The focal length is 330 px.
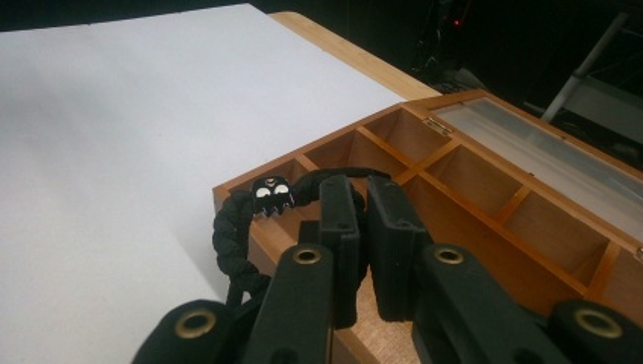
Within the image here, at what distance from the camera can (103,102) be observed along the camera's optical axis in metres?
0.327

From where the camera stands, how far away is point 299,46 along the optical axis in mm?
483

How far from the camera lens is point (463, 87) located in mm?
1981

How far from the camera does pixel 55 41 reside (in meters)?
0.394

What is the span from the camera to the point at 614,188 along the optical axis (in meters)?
0.307

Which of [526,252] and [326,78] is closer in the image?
[526,252]

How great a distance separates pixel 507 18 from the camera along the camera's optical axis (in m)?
1.603

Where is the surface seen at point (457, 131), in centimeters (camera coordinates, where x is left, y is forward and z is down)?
(-12.0, 28.9, -4.4)

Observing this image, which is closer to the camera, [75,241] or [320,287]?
[320,287]

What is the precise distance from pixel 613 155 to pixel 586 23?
696 millimetres

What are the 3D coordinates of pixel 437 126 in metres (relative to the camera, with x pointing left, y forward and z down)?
(-0.102, 0.290, -0.049)

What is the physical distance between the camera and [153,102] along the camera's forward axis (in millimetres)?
339

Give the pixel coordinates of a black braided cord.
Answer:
(229, 231)

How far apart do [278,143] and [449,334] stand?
0.282 m

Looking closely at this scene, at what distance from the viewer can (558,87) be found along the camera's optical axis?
1525mm

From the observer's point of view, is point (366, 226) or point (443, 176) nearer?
point (366, 226)

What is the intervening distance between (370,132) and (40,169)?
0.858 ft

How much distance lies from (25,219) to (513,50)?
6.239 ft

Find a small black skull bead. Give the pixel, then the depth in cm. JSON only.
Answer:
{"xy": [275, 196], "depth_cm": 9.4}
